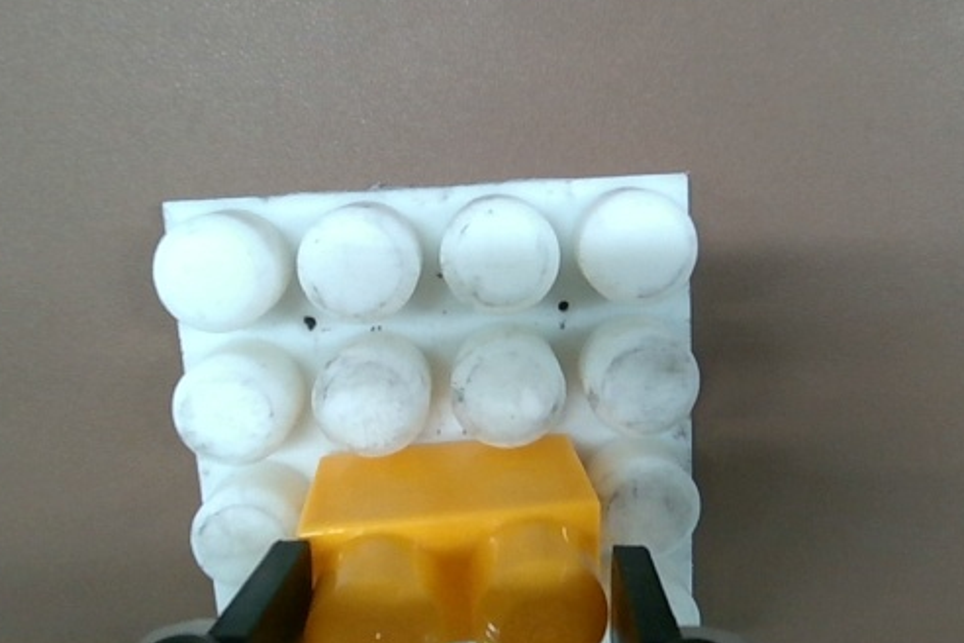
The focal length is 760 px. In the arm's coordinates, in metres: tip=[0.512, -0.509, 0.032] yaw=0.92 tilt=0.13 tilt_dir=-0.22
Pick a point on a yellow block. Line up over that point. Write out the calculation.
Yellow block: at (445, 510)
Going straight down, the gripper lands at: (462, 579)
Offset right in the image: about -0.003 m
Offset up in the image: about 0.018 m
Image right, in the arm's axes = (cos(yaw), sin(yaw)) = (cos(0.92), sin(0.92)) = (0.606, 0.796)
Image up, in the arm's axes = (-sin(yaw), cos(yaw)) = (-0.796, 0.606)
Move = offset right * image right + offset up * image up = -0.003 * (0.606, 0.796) + 0.018 * (-0.796, 0.606) = (-0.016, 0.009) m
New position = tip + move = (0.512, -0.509) + (-0.016, 0.009) = (0.496, -0.500) m
Distance to move = sqrt((-0.016)^2 + 0.009^2) = 0.018 m
Lined up before the move (within 0.02 m)? 0.018 < 0.02, so yes
